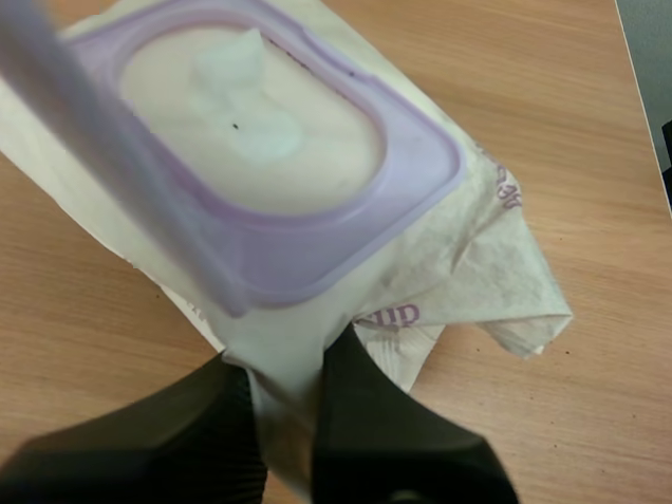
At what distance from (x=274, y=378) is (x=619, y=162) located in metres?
0.24

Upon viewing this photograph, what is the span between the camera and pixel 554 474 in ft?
0.51

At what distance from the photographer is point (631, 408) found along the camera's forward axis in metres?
0.17

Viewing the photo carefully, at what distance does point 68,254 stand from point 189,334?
0.06m

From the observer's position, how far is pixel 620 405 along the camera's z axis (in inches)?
6.69

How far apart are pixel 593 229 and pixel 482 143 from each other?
73 mm

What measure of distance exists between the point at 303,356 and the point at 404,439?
0.04 m

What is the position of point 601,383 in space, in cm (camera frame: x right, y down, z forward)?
(11.4, 5.6, 17.3)

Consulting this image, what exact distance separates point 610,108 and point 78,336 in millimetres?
308

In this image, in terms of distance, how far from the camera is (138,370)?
14.9 centimetres

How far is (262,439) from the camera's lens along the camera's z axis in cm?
9.9

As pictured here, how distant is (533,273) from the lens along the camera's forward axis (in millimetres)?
121

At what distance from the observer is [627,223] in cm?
21.3

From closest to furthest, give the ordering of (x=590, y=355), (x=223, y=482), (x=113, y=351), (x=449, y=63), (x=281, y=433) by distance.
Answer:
1. (x=223, y=482)
2. (x=281, y=433)
3. (x=113, y=351)
4. (x=590, y=355)
5. (x=449, y=63)

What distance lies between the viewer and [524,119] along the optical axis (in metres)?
0.24

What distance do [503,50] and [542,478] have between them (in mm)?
245

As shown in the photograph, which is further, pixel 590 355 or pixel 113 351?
pixel 590 355

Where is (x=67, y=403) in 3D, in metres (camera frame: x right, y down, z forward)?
(-0.092, 0.052, 0.141)

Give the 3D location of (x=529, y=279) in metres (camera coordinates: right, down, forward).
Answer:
(0.057, 0.008, 0.120)

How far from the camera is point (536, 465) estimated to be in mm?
155

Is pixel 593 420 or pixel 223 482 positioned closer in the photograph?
pixel 223 482

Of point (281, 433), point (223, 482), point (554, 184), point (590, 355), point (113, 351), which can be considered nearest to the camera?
point (223, 482)
